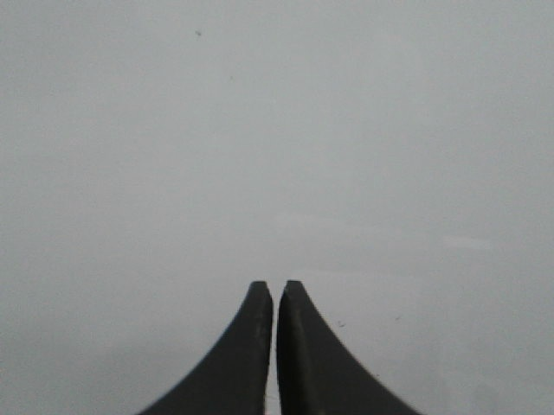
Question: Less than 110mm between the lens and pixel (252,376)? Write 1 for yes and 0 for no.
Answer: 1

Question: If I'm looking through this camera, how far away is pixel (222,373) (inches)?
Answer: 3

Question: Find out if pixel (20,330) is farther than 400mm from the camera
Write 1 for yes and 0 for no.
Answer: 0

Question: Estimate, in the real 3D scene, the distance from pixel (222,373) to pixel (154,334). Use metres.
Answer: 0.18

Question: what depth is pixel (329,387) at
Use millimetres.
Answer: 68

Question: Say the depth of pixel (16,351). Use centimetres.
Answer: 23

